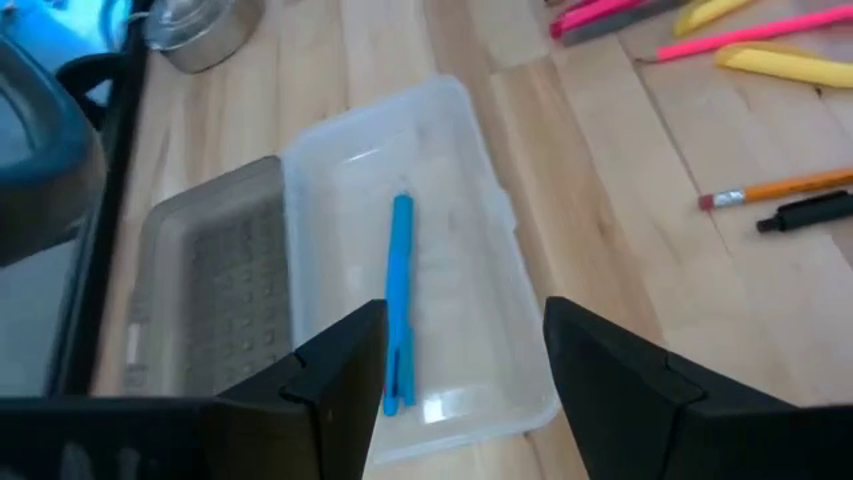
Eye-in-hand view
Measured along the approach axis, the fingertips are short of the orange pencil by 0.116 m.
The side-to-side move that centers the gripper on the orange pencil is 0.190 m right.
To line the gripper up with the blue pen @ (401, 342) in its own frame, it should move 0.026 m left and 0.080 m down.
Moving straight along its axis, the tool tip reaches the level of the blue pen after 0.115 m.
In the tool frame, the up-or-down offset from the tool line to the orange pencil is 0.013 m up.
